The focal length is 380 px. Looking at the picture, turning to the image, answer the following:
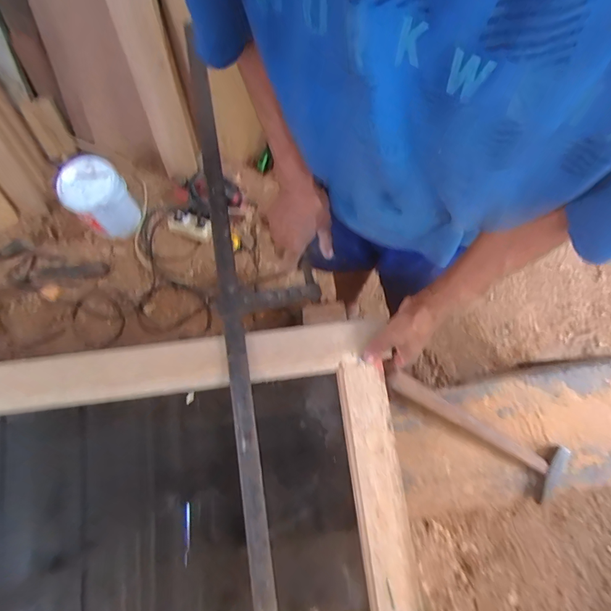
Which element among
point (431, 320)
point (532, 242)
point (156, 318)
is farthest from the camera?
point (156, 318)

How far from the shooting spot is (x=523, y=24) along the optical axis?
213 mm

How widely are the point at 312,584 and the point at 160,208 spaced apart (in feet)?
3.889

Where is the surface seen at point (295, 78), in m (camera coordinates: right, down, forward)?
(-0.008, -0.194, 0.339)

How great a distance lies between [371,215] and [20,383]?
22.24 inches

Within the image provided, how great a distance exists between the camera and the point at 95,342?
1.237 meters

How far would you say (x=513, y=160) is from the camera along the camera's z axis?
11.87 inches

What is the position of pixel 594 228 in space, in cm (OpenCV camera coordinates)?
(25.8, -6.7, 34.3)

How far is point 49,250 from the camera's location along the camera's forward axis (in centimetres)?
128.2

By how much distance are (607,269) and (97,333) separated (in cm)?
178.9

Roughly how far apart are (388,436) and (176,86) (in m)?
1.249

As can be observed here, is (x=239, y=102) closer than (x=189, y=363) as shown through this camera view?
No

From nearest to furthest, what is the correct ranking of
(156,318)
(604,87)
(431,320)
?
(604,87) < (431,320) < (156,318)

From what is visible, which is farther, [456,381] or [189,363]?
[456,381]

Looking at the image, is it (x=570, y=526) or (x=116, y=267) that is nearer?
(x=570, y=526)

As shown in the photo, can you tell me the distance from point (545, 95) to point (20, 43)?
1.652m

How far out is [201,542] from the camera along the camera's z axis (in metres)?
0.523

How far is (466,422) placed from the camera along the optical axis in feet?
1.857

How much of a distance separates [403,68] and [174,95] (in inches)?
48.09

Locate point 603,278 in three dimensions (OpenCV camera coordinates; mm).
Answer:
(1067, -92, 1365)

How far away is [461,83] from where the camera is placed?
0.258 m

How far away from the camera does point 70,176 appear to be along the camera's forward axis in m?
1.182

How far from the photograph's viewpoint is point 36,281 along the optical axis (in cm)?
125.9
